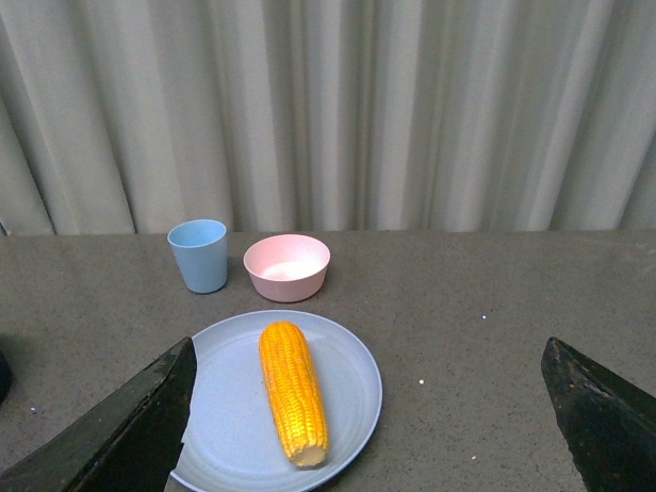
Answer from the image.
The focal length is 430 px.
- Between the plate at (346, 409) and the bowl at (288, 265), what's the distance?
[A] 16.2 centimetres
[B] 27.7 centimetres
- B
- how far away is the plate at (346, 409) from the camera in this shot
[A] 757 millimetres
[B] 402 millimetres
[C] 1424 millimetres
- B
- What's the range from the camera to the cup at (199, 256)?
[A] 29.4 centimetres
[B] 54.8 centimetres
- B
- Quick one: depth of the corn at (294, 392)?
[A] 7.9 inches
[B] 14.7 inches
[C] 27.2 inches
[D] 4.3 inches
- B
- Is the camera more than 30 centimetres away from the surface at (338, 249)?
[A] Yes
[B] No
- A
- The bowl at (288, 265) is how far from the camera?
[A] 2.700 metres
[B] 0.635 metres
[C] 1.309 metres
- B
